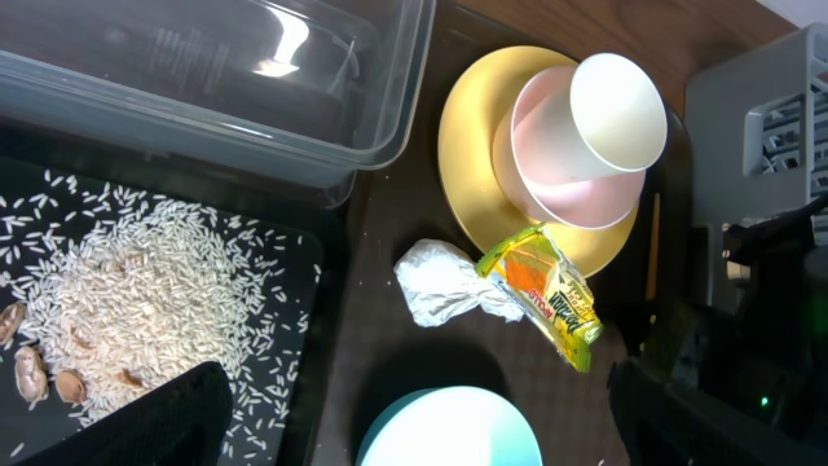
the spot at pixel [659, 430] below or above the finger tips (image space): below
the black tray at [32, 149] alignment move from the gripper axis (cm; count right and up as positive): (-20.3, +1.6)
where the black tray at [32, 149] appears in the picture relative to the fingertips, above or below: above
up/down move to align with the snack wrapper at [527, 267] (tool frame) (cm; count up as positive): -7.0
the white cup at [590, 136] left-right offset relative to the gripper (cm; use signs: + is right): +10.4
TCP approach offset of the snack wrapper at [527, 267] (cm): 17.0
